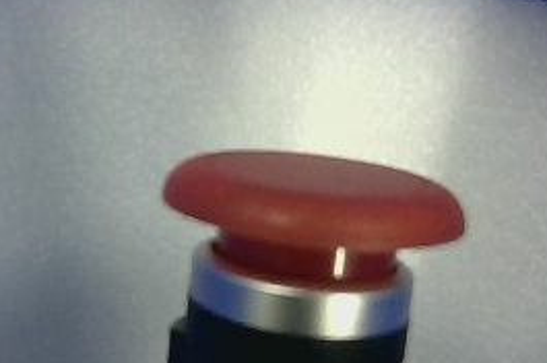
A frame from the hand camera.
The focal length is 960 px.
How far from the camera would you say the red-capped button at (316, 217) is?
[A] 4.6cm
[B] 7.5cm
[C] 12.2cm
[C] 12.2cm
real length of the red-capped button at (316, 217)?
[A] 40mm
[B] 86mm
[A] 40mm
